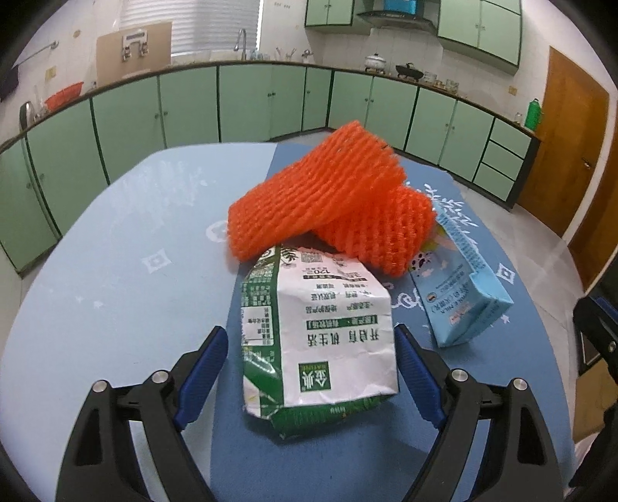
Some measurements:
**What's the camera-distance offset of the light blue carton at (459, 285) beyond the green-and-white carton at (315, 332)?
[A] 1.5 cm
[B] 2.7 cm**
[B]

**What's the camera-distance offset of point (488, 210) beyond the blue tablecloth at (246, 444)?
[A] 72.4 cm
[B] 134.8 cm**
[B]

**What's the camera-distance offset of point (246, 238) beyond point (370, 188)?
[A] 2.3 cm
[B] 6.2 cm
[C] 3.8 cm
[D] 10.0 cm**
[A]

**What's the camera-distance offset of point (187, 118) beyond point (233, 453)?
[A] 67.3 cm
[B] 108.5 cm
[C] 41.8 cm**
[B]

